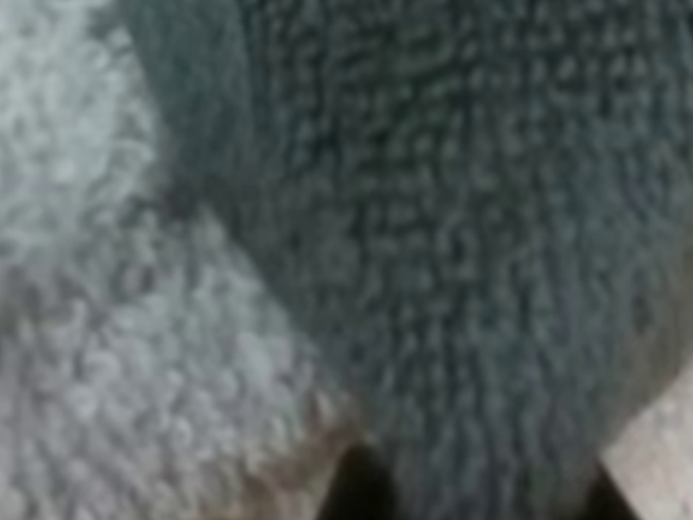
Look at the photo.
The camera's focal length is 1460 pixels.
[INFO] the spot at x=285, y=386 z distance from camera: 11.4 centimetres
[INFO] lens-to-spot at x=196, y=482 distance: 11.4 centimetres
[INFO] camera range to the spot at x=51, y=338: 10.2 centimetres
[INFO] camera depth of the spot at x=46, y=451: 10.4 centimetres
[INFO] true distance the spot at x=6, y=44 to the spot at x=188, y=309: 2.5 centimetres
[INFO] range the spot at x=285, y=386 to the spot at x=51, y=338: 2.0 centimetres
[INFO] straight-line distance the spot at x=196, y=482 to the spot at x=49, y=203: 2.7 centimetres
